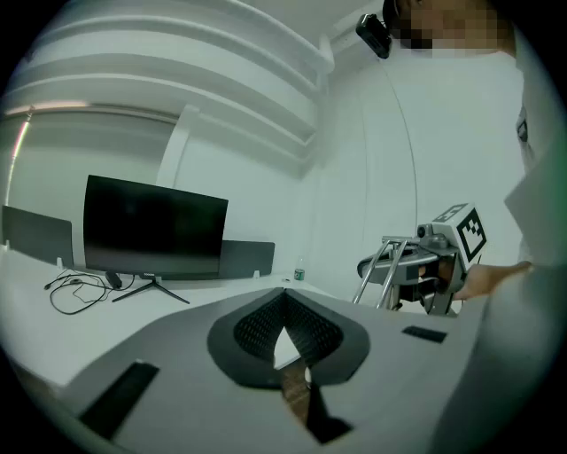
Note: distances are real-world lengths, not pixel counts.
Going straight from the spot at (x=275, y=209) to the spot at (x=165, y=277) covers 830 mm.
Between the spot at (x=229, y=285) and the spot at (x=316, y=122), the one closer to the camera is the spot at (x=229, y=285).
distance from the spot at (x=229, y=285) to the spot at (x=190, y=304) is roughly 259 mm
